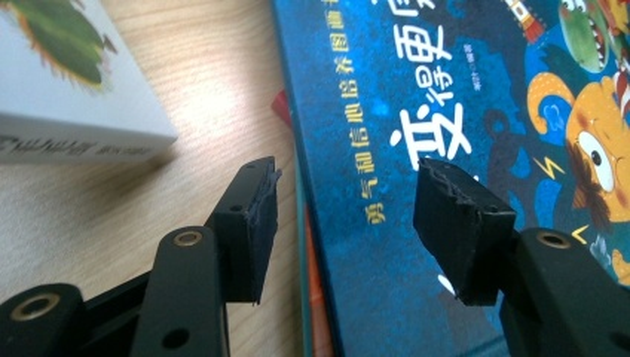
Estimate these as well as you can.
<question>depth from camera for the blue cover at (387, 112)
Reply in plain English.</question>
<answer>Depth: 12.4cm.</answer>
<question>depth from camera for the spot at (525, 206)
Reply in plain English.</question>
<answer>Depth: 14.5cm.</answer>
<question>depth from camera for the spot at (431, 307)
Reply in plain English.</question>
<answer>Depth: 11.6cm.</answer>
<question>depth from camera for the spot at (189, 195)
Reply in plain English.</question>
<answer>Depth: 11.9cm.</answer>
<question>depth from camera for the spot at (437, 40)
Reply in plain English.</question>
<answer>Depth: 14.2cm.</answer>
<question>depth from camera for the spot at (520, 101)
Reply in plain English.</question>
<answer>Depth: 15.7cm.</answer>
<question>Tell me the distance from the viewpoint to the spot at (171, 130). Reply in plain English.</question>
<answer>About 10.9cm from the camera.</answer>
